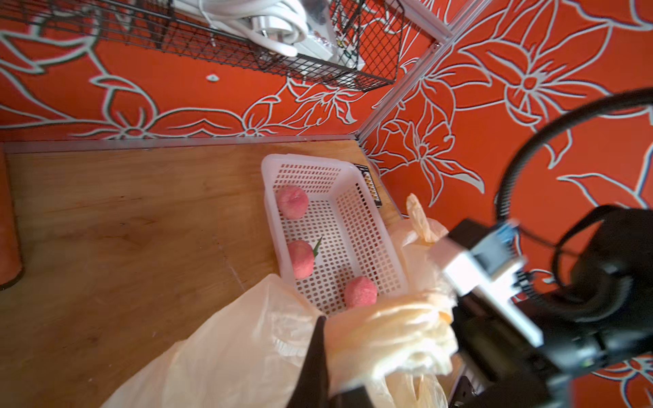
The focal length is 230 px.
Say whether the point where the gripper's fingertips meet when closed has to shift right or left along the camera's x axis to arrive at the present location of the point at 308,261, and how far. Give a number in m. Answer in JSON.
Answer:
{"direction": "left", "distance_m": 0.040}

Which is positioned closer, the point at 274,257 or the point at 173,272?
the point at 173,272

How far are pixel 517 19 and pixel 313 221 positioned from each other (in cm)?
68.2

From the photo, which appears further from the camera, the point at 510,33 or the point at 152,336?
the point at 510,33

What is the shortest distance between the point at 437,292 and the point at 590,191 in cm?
70.1

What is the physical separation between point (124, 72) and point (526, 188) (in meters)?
0.881

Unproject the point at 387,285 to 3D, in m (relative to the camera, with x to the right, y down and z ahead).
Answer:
(0.127, 0.183, 0.507)

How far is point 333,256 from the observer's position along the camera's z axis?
0.537 m

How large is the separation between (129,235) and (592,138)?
92.2cm

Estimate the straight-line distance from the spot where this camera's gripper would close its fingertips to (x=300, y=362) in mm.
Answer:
68

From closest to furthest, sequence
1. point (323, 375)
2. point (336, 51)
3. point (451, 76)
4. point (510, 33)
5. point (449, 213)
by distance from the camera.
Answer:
point (323, 375)
point (336, 51)
point (510, 33)
point (451, 76)
point (449, 213)

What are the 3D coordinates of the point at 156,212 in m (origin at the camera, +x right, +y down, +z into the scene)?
(-0.289, 0.024, 0.381)

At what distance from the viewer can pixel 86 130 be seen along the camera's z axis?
1.238ft

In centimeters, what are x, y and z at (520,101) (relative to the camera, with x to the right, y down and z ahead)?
(48.5, -23.0, 58.3)

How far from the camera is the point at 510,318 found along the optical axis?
0.166 meters

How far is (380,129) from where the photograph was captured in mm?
876

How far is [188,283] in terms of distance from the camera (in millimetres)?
360

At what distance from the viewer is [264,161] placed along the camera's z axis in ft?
1.384

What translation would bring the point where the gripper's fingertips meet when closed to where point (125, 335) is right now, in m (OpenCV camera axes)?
(-0.265, 0.117, 0.200)

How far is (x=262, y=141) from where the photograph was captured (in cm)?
61.5

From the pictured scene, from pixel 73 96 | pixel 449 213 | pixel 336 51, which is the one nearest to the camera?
pixel 336 51

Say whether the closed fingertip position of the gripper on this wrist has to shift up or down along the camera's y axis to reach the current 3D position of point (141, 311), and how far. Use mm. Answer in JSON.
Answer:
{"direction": "down", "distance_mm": 97}

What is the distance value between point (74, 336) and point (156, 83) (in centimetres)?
34.7

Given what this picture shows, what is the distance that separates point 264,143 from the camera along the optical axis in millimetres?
605

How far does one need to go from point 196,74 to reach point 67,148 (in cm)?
22.8

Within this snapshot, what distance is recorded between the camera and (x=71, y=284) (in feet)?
0.955

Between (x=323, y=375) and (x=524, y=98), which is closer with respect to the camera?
(x=323, y=375)
